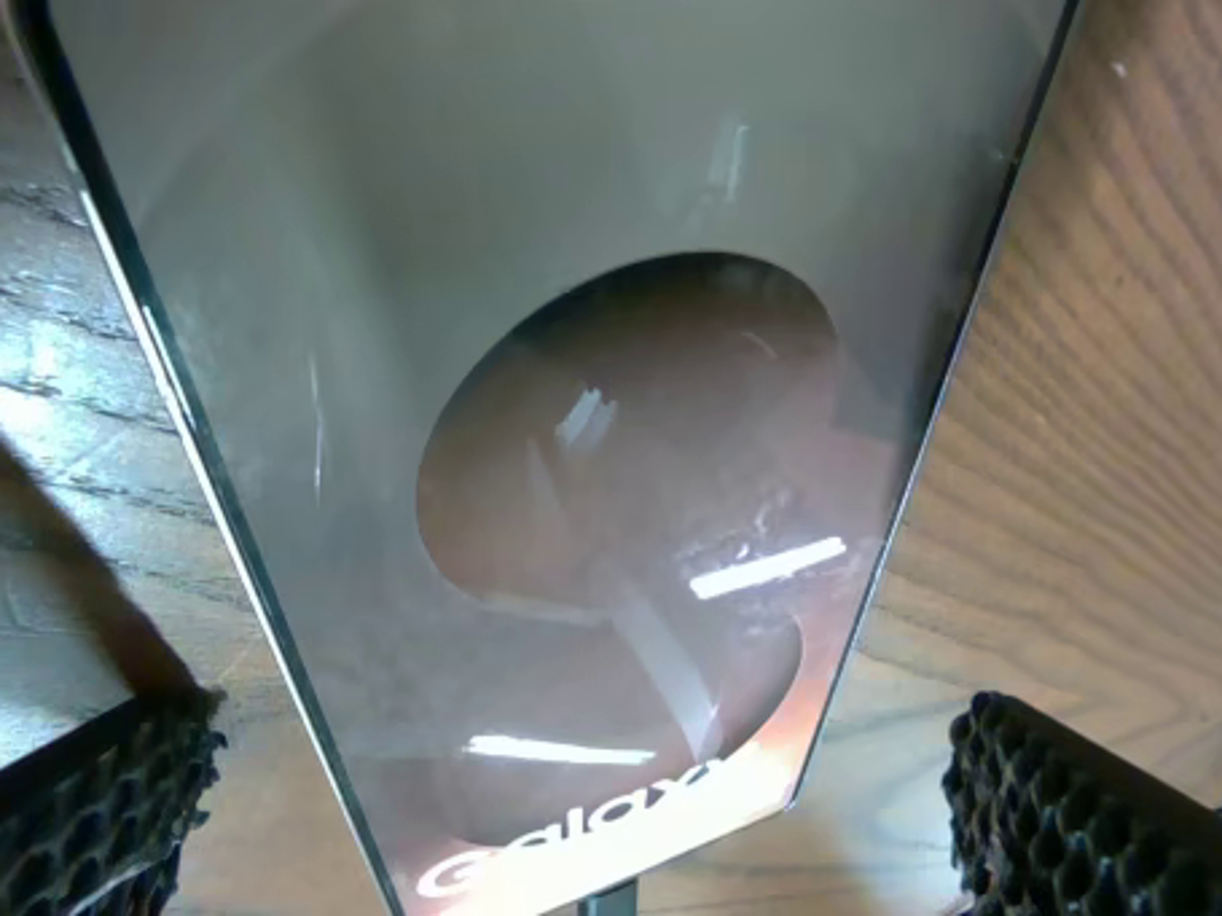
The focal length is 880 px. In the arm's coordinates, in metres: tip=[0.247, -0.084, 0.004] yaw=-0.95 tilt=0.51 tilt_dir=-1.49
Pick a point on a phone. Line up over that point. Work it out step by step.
Phone: pixel (549, 205)
Where the gripper would land: (517, 644)
Offset right in the picture ≈ 0.004 m
Offset up in the picture ≈ 0.056 m
Picture right, in the arm's axes = (cos(yaw), sin(yaw)) = (cos(-0.95), sin(-0.95)) = (0.582, -0.813)
Picture up, in the arm's axes = (-sin(yaw), cos(yaw)) = (0.813, 0.582)
Move = offset right × picture right + offset up × picture up = 0.004 × (0.582, -0.813) + 0.056 × (0.813, 0.582) = (0.048, 0.029) m
Target = tip + move = (0.247, -0.084) + (0.048, 0.029) = (0.295, -0.055) m
Length of the move = √(0.048² + 0.029²) = 0.056 m
Already lined up (within 0.02 m)? 0.056 ≥ 0.02, so no
